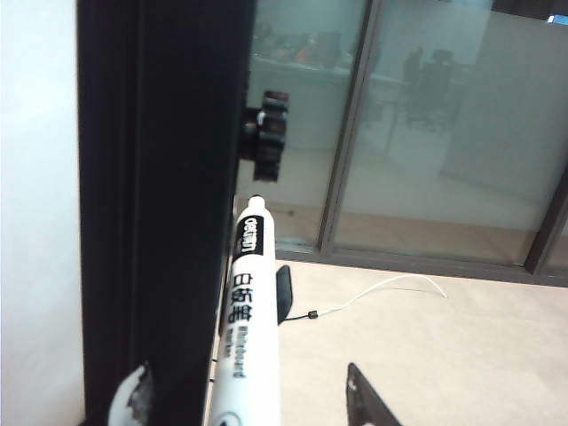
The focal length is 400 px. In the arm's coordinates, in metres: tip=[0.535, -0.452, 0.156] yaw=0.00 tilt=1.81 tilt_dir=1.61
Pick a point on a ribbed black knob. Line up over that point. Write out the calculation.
Ribbed black knob: pixel (266, 134)
Spot straight below the gripper: (251, 368)
Offset right in the picture ≈ -0.005 m (as if seen from straight overhead; perspective puts the point's pixel right of the landing spot)
Offset up in the picture ≈ 0.011 m
Picture right, in the arm's axes = (cos(yaw), sin(yaw)) = (cos(0.00), sin(0.00)) = (1.000, 0.000)
Picture up, in the arm's axes = (-sin(yaw), cos(yaw)) = (0.000, 1.000)
Move = offset right × picture right + offset up × picture up = -0.005 × (1.000, 0.000) + 0.011 × (0.000, 1.000) = (-0.005, 0.011) m
New position = tip + move = (0.535, -0.452) + (-0.005, 0.011) = (0.530, -0.441) m
Distance to move = √((-0.005)² + 0.011²) = 0.012 m
Lined up to begin with (within 0.02 m)? 0.012 < 0.02, so yes
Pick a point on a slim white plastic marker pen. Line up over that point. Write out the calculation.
Slim white plastic marker pen: pixel (250, 311)
Spot straight below the gripper: (251, 368)
Offset right in the picture ≈ -0.002 m
Offset up in the picture ≈ 0.009 m
Picture right, in the arm's axes = (cos(yaw), sin(yaw)) = (cos(0.00), sin(0.00)) = (1.000, 0.000)
Picture up, in the arm's axes = (-sin(yaw), cos(yaw)) = (0.000, 1.000)
Move = offset right × picture right + offset up × picture up = -0.002 × (1.000, 0.000) + 0.009 × (0.000, 1.000) = (-0.002, 0.009) m
New position = tip + move = (0.535, -0.452) + (-0.002, 0.009) = (0.533, -0.443) m
Distance to move = √((-0.002)² + 0.009²) = 0.009 m
Lined up to begin with (within 0.02 m)? 0.009 < 0.02, so yes
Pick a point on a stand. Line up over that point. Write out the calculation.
Stand: pixel (164, 214)
Spot straight below the gripper: (251, 368)
Offset right in the picture ≈ -0.024 m
Offset up in the picture ≈ 0.006 m
Picture right, in the arm's axes = (cos(yaw), sin(yaw)) = (cos(0.00), sin(0.00)) = (1.000, 0.000)
Picture up, in the arm's axes = (-sin(yaw), cos(yaw)) = (0.000, 1.000)
Move = offset right × picture right + offset up × picture up = -0.024 × (1.000, 0.000) + 0.006 × (0.000, 1.000) = (-0.024, 0.006) m
New position = tip + move = (0.535, -0.452) + (-0.024, 0.006) = (0.511, -0.446) m
Distance to move = √((-0.024)² + 0.006²) = 0.025 m
Lined up to begin with (within 0.02 m)? 0.025 ≥ 0.02, so no
